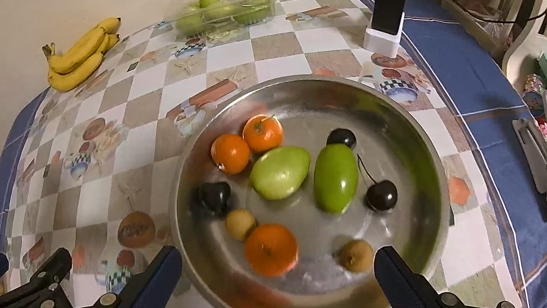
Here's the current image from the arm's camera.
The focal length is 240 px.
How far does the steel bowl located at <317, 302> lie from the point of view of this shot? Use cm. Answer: 17 cm
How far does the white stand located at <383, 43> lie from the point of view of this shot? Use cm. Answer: 26 cm
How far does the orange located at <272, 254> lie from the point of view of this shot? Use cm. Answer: 16 cm
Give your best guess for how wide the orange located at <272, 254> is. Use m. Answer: 0.04 m
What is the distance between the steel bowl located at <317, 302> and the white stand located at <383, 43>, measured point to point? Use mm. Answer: 312 mm
